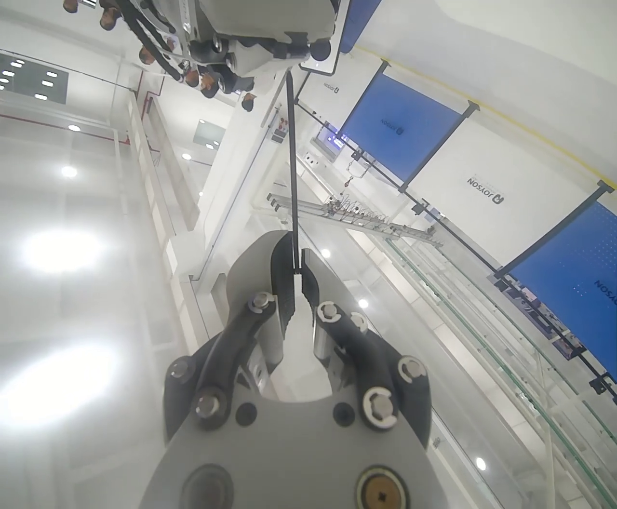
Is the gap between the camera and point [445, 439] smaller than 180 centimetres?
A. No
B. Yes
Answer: A
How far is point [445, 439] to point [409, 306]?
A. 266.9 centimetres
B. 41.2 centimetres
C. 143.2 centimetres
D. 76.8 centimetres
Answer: A
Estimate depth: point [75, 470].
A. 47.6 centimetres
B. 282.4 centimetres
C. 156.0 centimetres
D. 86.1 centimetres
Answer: B
